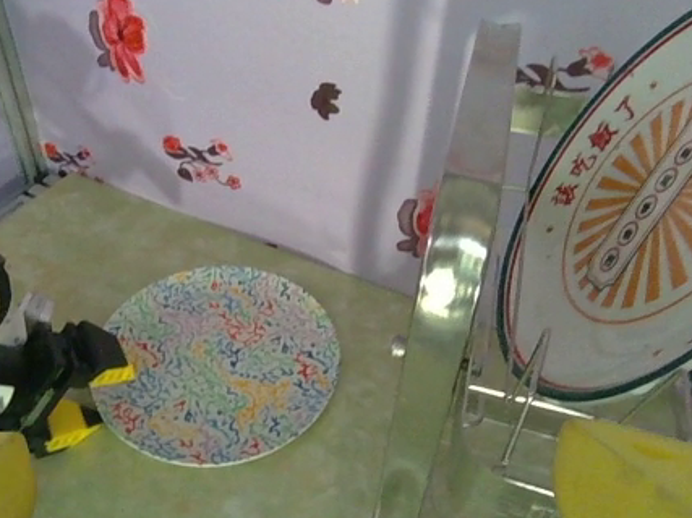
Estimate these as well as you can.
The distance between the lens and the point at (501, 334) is 30.2 centimeters.
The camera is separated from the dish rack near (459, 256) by 20.3 centimeters.
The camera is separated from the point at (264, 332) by 67.1 centimeters.
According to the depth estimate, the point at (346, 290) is 74.1 centimeters from the camera.
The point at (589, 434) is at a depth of 9.0 centimeters.
